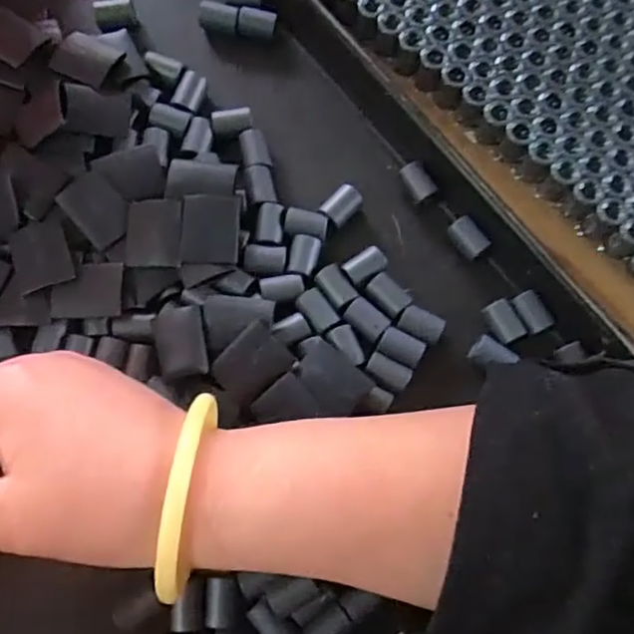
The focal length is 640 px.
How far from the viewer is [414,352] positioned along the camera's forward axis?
0.959 feet

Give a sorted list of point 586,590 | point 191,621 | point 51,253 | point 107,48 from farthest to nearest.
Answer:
point 107,48 → point 51,253 → point 191,621 → point 586,590

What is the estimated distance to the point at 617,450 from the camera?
20.3cm

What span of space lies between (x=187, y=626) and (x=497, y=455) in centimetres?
14.8

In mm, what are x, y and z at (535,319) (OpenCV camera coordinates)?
(102, 1, 298)

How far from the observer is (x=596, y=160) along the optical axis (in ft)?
1.005

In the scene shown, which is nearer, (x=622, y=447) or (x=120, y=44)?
(x=622, y=447)

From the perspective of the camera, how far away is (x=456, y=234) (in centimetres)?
30.8

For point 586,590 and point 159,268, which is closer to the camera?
point 586,590

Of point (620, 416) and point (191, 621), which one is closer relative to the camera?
point (620, 416)

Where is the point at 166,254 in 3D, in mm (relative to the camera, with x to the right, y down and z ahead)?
(-68, -28, 291)

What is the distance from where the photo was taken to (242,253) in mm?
299

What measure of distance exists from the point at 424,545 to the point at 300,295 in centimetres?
13.3

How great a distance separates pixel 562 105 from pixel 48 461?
0.278 metres

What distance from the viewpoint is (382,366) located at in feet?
0.948

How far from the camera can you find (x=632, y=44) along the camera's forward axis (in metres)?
0.324

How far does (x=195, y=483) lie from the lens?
20.2 cm

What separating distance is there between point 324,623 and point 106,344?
15.2cm

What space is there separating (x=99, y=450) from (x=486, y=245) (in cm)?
19.8

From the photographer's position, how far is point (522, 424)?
21.4cm

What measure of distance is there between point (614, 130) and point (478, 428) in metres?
0.183

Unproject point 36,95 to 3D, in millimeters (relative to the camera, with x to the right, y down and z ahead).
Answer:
(-136, -108, 310)

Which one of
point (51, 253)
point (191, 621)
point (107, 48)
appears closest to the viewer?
point (191, 621)
